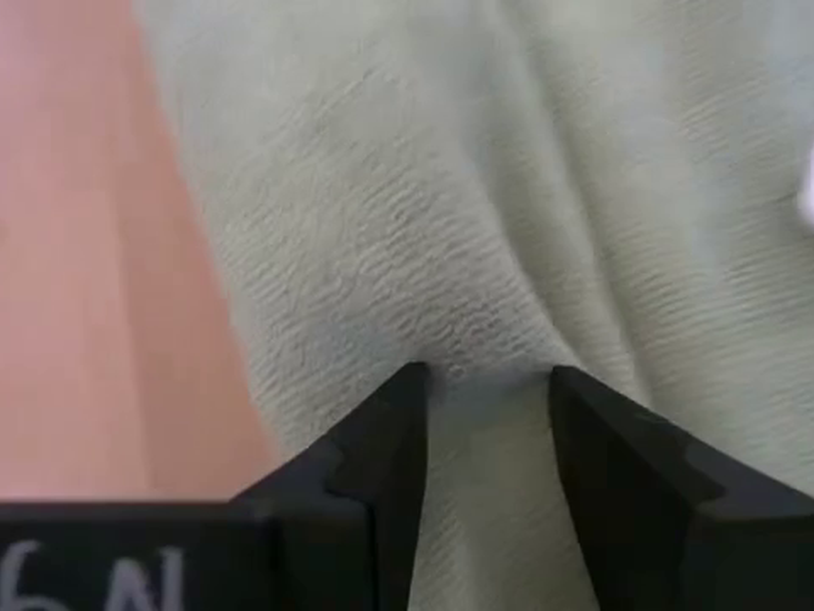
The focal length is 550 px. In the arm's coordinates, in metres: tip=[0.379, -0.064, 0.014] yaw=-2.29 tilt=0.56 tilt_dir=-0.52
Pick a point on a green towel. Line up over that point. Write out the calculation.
Green towel: pixel (485, 367)
Spot straight below the gripper: (497, 402)
Offset right in the picture ~ -0.002 m
Offset up in the picture ~ 0.007 m
Picture right, in the arm's axes = (cos(yaw), sin(yaw)) = (cos(-2.29), sin(-2.29)) = (-0.659, -0.752)
Picture up, in the arm's axes = (-sin(yaw), cos(yaw)) = (0.752, -0.659)
Move = offset right * picture right + offset up * picture up = -0.002 * (-0.659, -0.752) + 0.007 * (0.752, -0.659) = (0.007, -0.003) m
Goal = tip + move = (0.379, -0.064) + (0.007, -0.003) = (0.386, -0.067) m
Length of the move = sqrt(0.007**2 + (-0.003)**2) = 0.008 m
Already lined up (within 0.02 m)? 0.008 < 0.02, so yes
